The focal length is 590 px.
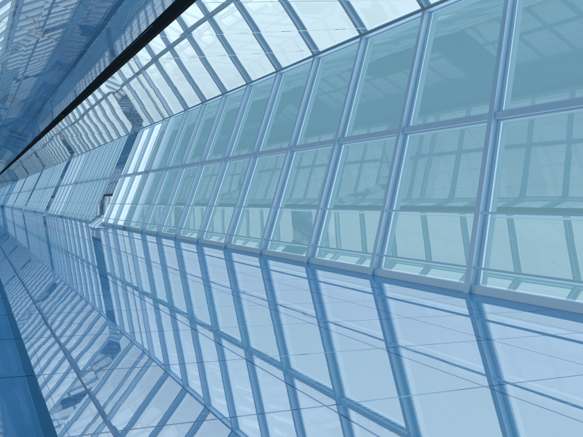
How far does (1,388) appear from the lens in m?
3.26

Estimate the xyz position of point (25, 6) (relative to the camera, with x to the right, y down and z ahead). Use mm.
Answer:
(-4311, -3265, 8845)

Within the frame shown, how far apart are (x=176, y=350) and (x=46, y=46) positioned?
878 cm

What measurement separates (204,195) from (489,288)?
28.2m

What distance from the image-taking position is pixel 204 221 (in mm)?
16817

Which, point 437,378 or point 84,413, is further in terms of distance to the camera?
point 437,378

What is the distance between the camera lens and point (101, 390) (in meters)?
3.32

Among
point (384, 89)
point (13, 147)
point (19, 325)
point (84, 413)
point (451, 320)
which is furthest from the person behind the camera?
point (384, 89)

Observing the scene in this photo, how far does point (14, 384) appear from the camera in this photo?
132 inches

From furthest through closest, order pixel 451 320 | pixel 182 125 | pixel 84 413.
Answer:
1. pixel 182 125
2. pixel 451 320
3. pixel 84 413

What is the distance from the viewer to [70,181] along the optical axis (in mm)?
41230

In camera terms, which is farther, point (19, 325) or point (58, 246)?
point (58, 246)

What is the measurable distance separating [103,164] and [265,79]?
2108cm

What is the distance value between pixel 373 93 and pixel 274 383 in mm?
42948

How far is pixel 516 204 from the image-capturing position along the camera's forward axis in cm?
5207

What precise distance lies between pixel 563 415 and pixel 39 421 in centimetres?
239

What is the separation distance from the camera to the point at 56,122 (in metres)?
21.5

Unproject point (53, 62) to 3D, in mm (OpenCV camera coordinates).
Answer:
(-5115, -3168, 12085)

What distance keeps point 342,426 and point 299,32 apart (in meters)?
8.81

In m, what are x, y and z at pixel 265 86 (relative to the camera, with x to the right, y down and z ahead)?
(-1.74, -8.52, 39.20)

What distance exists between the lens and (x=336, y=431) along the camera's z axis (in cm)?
291

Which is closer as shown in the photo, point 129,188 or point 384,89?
point 129,188

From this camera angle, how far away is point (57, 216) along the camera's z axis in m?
41.0
